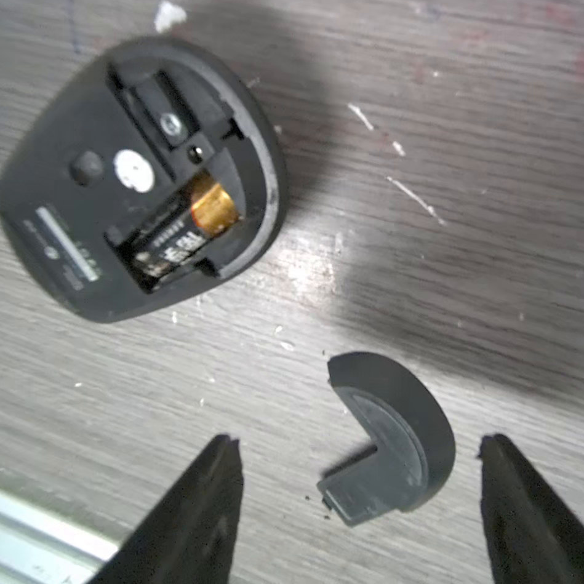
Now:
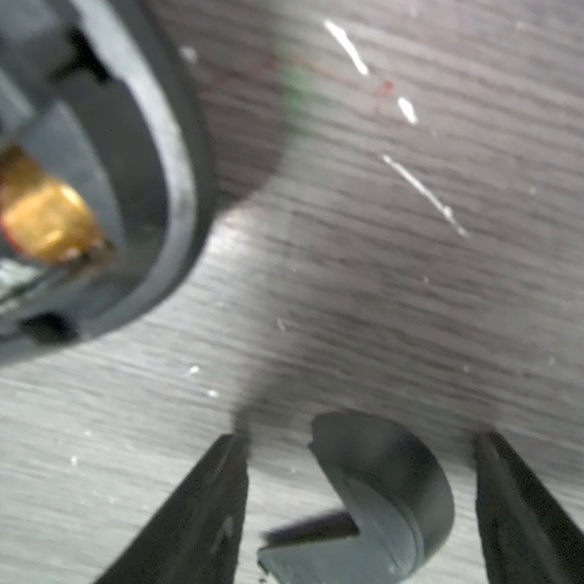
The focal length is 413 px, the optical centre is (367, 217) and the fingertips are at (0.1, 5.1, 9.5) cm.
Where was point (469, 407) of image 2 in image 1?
[466, 356]
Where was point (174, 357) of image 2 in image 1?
[266, 320]
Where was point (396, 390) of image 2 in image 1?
[412, 343]
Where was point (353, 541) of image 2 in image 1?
[375, 458]
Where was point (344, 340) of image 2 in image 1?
[373, 303]
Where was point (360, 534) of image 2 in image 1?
[379, 451]
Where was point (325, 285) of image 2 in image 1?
[358, 264]
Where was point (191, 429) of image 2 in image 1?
[276, 376]
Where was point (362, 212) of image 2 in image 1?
[377, 213]
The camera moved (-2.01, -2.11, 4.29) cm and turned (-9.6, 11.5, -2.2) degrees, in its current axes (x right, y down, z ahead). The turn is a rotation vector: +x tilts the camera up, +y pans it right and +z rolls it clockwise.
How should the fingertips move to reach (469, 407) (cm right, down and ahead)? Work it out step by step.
Match in image 1: (466, 356)
Lens distortion: small
Corrected for the turn = (466, 356) rotated by (9.6, -11.5, 2.2) degrees = (375, 282)
Shift in y = 282 - 407 = -125 px
Pixels from centre = 282 - 217 = 65 px
Depth = (focal length * move down - pixels from centre * move ahead) / shift = (413 * (-2.11) - 65 * 4.29) / (-125) = (-871.43 - 278.85) / (-125) = -1150.28 / (-125) = 9.2 cm
Right of the camera: about 2.3 cm
Down from the camera: about 3.9 cm
Offset = (right, down, depth) - fingertips = (2.3, 3.9, 9.2) - (0.1, 5.1, 9.5) = (2.2, -1.2, -0.3) cm
Between the fingers? maybe
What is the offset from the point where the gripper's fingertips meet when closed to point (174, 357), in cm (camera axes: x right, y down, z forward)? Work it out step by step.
Match in image 1: (266, 320)
Lens distortion: small
Corrected for the turn = (266, 320) rotated by (9.6, -11.5, 2.2) degrees = (174, 248)
Shift in y = 248 - 357 = -109 px
Pixels from centre = 248 - 217 = 31 px
Depth = (focal length * move down - pixels from centre * move ahead) / shift = (413 * (-2.11) - 31 * 4.29) / (-109) = (-871.43 - 132.99) / (-109) = -1004.42 / (-109) = 9.2 cm
Right of the camera: about -4.3 cm
Down from the camera: about 2.9 cm
Offset = (right, down, depth) - fingertips = (-4.3, 2.9, 9.2) - (0.1, 5.1, 9.5) = (-4.4, -2.2, -0.3) cm
Between the fingers? no
